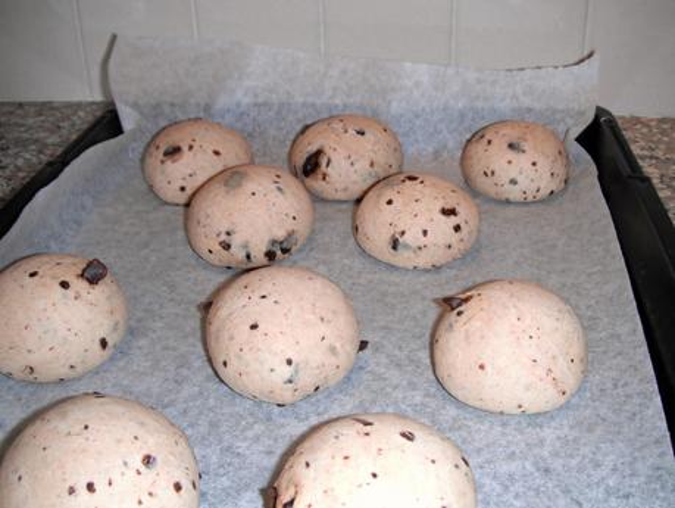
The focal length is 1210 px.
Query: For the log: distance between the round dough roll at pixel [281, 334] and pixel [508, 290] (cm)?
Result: roughly 11.2 centimetres
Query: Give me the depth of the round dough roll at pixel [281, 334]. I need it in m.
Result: roughly 0.575 metres
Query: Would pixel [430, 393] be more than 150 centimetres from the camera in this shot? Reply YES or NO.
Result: NO
